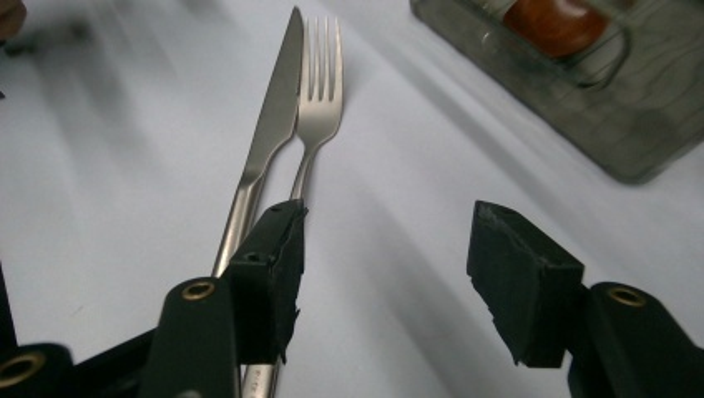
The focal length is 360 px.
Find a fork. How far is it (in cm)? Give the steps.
Position in the image: (321, 87)
Endpoints: (299, 107), (341, 111)
Size in the image = √((341 − 299)² + (111 − 107)²) = 42 px
True size ≈ 2.2 cm
Depth = focal length × true size ÷ size in the image = 360 × 2.2 ÷ 42 = 18.9 cm
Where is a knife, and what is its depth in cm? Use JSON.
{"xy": [278, 115], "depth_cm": 19.1}
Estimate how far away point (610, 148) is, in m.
0.141
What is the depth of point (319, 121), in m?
0.185
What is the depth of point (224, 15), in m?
0.231
